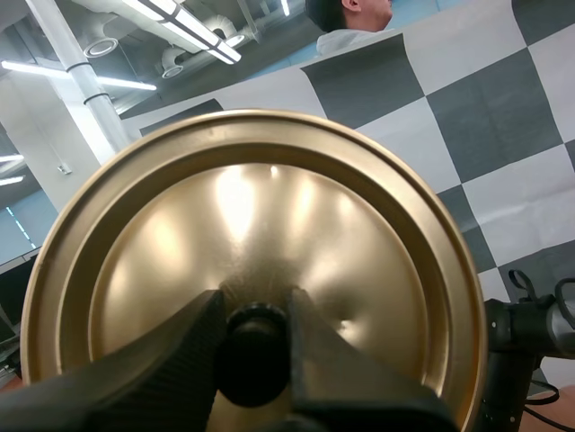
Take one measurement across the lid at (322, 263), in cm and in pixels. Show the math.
True size ≈ 16.7 cm
Edges: (49, 235), (476, 280)
Size in the image = √((476 − 49)² + (280 − 235)²) = 429 px
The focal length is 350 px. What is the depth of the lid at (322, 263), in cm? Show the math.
Distance = focal length × true size ÷ size in the image = 350 × 16.7 ÷ 429 = 13.6 cm
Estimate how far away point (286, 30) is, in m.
4.604
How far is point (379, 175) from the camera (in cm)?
14.0
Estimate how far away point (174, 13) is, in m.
3.029
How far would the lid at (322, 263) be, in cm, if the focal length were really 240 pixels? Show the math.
Distance = focal length × true size ÷ size in the image = 240 × 16.7 ÷ 429 = 9.3 cm
